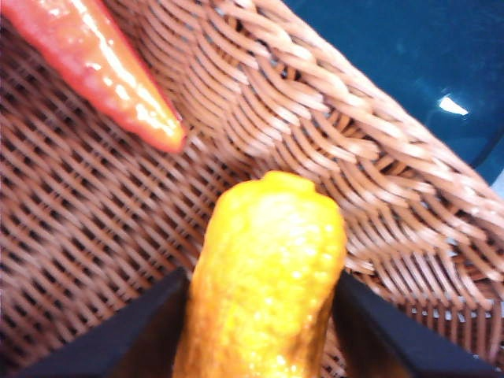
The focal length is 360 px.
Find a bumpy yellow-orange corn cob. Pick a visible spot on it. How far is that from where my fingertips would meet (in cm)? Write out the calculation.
Where the fingertips would meet: at (260, 275), depth ≈ 12.3 cm
Bumpy yellow-orange corn cob: at (264, 276), depth ≈ 9.6 cm
Forward = object depth - fingertip depth = 9.6 - 12.3 = -2.7 cm
Right of the fingertips ≈ 0.1 cm
Down from the fingertips ≈ -0.6 cm
Distance = sqrt(forward^2 + right^2 + down^2) = sqrt((-2.7)^2 + 0.1^2 + (-0.6)^2) = 2.8 cm
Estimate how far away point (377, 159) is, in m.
0.11
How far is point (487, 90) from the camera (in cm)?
17.4
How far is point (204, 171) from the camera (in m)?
0.15
